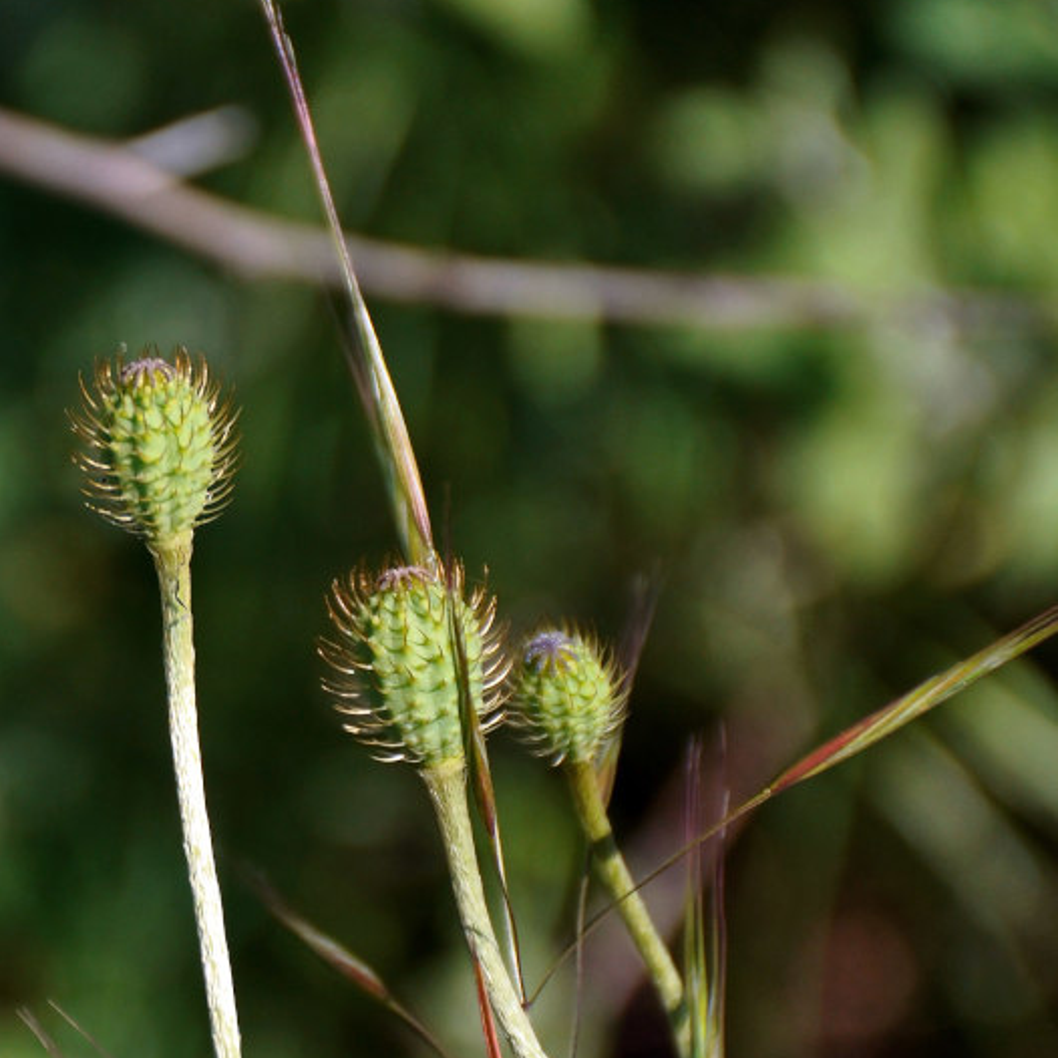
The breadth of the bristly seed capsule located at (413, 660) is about 1.2 centimetres.
